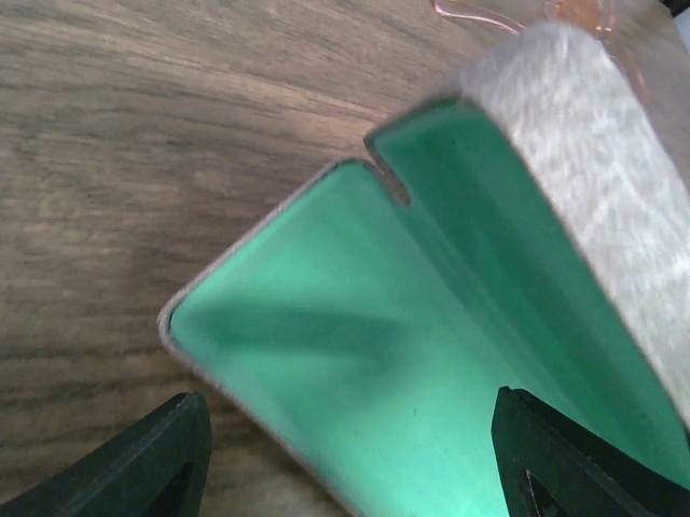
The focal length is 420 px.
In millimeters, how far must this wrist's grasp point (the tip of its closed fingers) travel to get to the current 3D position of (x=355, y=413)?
28

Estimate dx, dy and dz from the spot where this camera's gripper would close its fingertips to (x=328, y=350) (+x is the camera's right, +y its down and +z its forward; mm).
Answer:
(-7, -10, 25)

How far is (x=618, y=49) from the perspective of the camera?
1.418ft

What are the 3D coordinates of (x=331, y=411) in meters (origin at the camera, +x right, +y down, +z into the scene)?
(-0.005, 0.042, 0.119)

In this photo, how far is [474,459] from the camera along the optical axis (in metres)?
0.126

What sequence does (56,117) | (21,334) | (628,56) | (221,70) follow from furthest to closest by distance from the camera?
(628,56), (221,70), (56,117), (21,334)

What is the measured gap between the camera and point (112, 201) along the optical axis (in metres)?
0.121

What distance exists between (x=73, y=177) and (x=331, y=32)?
136mm

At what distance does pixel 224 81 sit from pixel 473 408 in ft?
0.471

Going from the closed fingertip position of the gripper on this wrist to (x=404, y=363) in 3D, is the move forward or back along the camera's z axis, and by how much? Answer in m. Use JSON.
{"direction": "forward", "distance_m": 0.032}

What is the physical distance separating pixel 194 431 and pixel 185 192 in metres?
0.078

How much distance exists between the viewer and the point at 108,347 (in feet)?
0.356

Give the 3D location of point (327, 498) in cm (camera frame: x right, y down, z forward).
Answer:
(-0.7, 7.0, 12.5)

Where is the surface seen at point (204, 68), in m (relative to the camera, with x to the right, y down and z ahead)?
(-0.053, -0.071, 0.153)

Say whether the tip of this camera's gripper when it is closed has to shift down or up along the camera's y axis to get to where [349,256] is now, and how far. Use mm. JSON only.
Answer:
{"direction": "up", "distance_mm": 36}

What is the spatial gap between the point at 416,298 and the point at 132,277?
3.24 inches

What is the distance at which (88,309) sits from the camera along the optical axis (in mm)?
109

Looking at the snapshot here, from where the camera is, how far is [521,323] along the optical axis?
0.118m

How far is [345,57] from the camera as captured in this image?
19.8 cm

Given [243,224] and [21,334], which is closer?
[21,334]

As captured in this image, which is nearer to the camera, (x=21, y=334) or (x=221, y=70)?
(x=21, y=334)

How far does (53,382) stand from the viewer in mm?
100

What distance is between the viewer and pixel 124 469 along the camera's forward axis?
0.061m

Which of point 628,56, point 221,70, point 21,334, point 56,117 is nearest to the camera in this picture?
point 21,334

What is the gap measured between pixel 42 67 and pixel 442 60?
196 mm

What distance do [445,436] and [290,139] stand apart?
0.389 ft

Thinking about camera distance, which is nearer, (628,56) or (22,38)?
(22,38)
